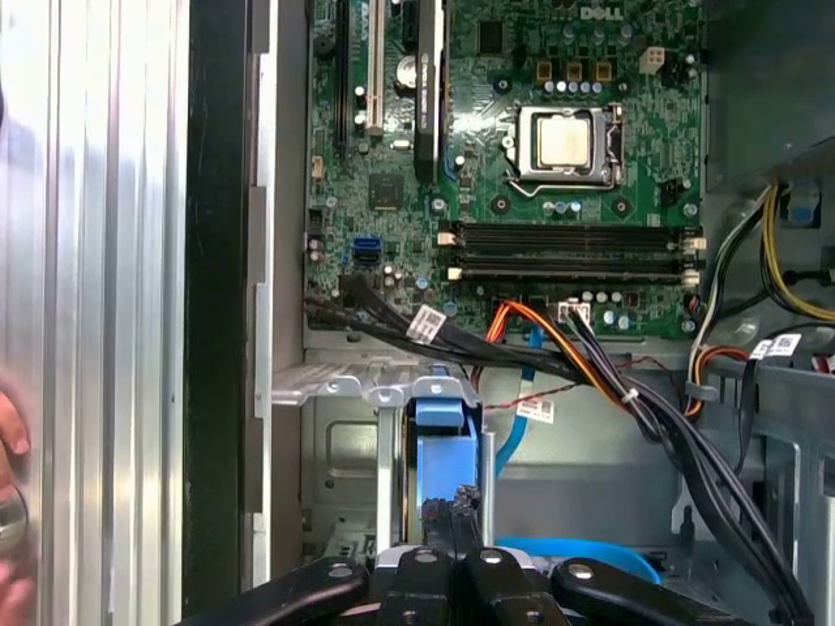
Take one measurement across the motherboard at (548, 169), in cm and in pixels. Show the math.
Actual span ~ 24.2 cm
Edges: (309, 169), (701, 169)
Span in pixels = 701 - 309 = 392 px
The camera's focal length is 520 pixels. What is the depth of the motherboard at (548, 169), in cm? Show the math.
Distance from the camera = focal length * actual span / span in pixels = 520 * 24.2 / 392 = 32.1 cm
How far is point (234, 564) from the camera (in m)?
0.164
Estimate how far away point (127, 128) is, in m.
0.339
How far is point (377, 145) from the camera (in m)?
0.318
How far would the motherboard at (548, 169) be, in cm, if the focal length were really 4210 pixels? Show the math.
Distance from the camera = focal length * actual span / span in pixels = 4210 * 24.2 / 392 = 259.9 cm
